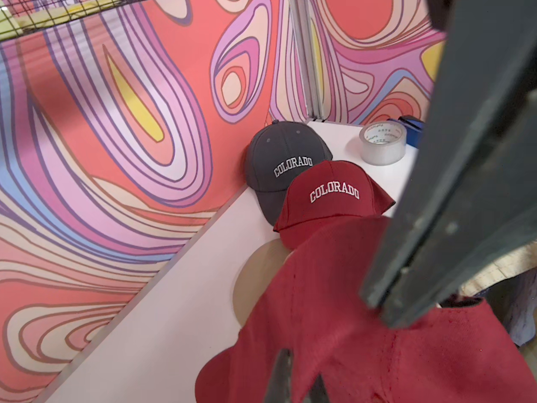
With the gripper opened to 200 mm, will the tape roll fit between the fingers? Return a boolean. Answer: true
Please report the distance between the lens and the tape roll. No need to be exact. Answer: about 634 mm
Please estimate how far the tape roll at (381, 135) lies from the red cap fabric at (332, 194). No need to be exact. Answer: about 264 mm
